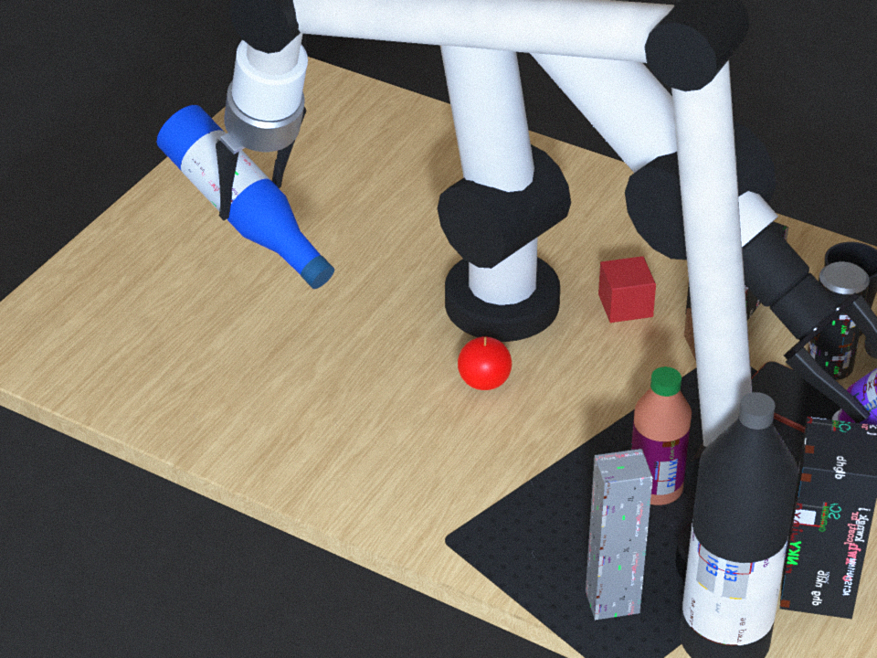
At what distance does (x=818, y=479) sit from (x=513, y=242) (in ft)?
1.585

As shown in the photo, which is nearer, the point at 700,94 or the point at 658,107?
the point at 700,94

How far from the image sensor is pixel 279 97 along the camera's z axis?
6.032ft

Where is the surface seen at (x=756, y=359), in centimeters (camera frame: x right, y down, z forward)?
(35.7, 3.4, 223.5)

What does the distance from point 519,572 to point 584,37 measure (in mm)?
600

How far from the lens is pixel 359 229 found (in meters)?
2.414

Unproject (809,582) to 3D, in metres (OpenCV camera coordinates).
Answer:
(0.359, 0.245, 1.926)

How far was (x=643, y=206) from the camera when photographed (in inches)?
76.33

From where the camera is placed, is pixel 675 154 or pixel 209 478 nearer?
pixel 675 154

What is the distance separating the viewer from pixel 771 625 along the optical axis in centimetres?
188.7

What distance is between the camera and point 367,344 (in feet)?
7.408

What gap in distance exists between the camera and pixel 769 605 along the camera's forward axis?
1.855 m

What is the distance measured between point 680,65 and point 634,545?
0.501m

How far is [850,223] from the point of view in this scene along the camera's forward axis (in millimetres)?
3448

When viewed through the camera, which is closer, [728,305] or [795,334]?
[728,305]

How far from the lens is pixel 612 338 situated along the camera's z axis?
2263 mm

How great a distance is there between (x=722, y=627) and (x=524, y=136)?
1.930 feet

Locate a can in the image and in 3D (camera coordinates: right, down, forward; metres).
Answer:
(841, 332), at (0.436, 0.003, 2.155)
